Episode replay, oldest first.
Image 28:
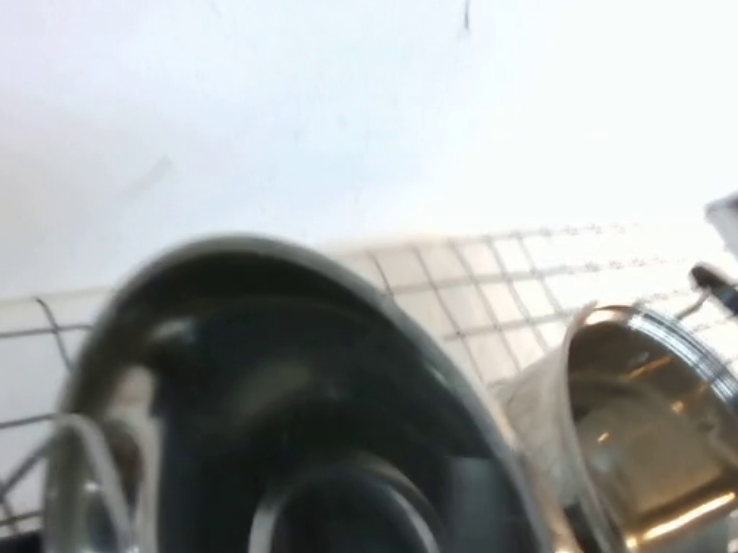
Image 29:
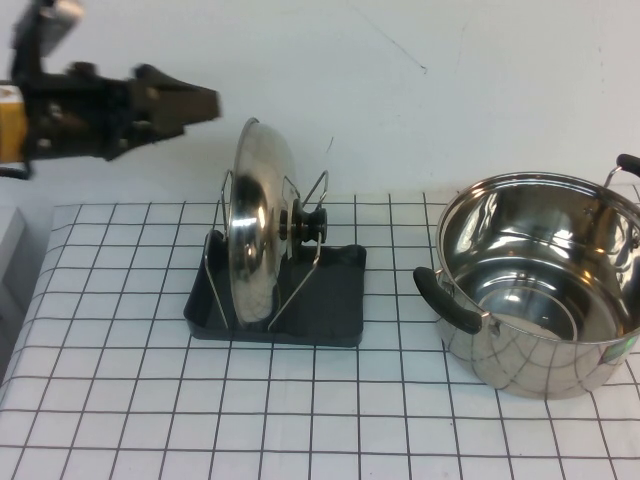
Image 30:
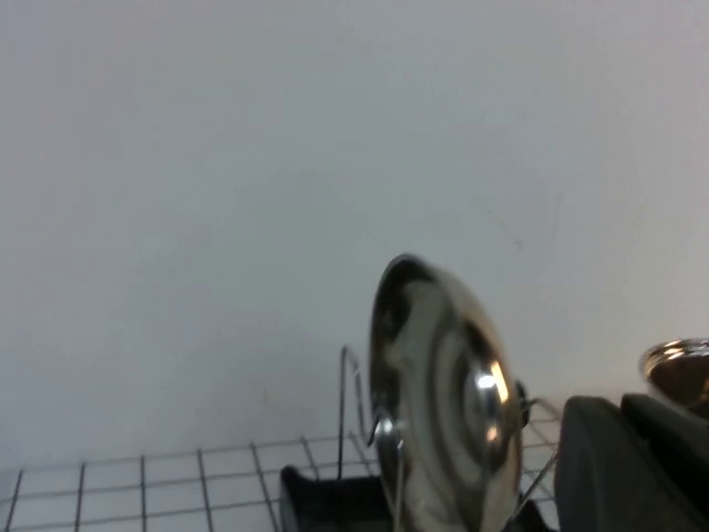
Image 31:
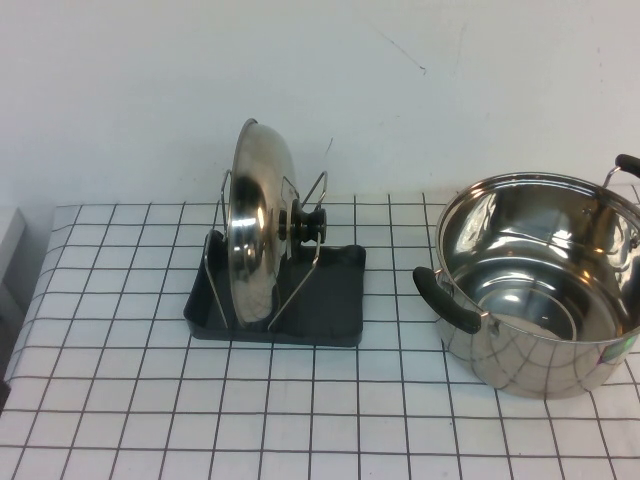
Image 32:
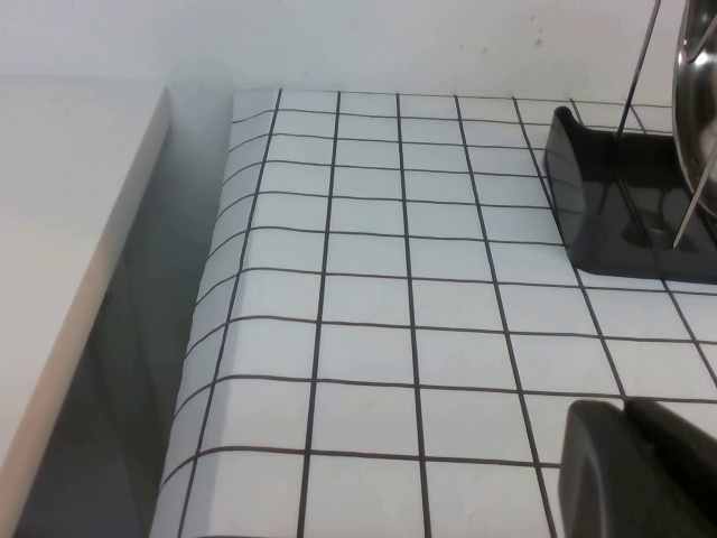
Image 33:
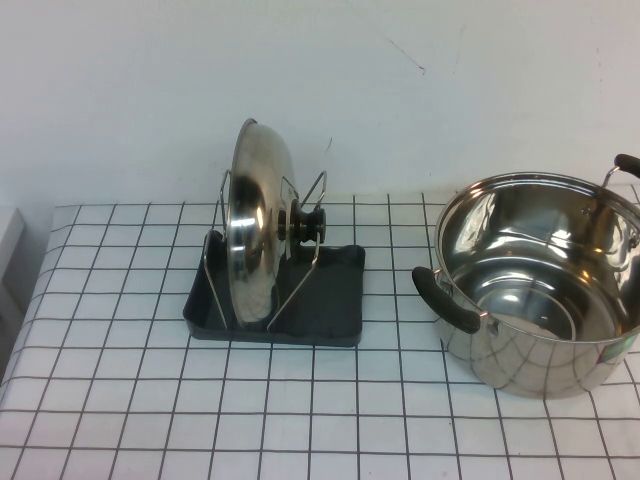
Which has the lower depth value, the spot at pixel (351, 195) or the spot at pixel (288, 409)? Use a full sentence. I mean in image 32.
In the comparison between the spot at pixel (351, 195) and the spot at pixel (288, 409), the closer to the camera is the spot at pixel (288, 409).
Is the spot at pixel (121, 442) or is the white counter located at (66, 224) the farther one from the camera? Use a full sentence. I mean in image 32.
From the camera's viewpoint, the farther of the spot at pixel (121, 442) and the white counter located at (66, 224) is the spot at pixel (121, 442).
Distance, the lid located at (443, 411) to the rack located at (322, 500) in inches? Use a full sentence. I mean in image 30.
distance from the lid located at (443, 411) to the rack located at (322, 500) is roughly 8 inches
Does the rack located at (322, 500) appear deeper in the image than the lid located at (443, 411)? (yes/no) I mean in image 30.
Yes.
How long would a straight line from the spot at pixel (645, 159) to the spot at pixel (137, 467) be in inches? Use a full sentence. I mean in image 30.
The spot at pixel (645, 159) and the spot at pixel (137, 467) are 22 inches apart.
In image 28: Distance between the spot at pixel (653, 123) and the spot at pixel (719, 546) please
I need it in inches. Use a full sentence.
The actual distance between the spot at pixel (653, 123) and the spot at pixel (719, 546) is close to 12 inches.
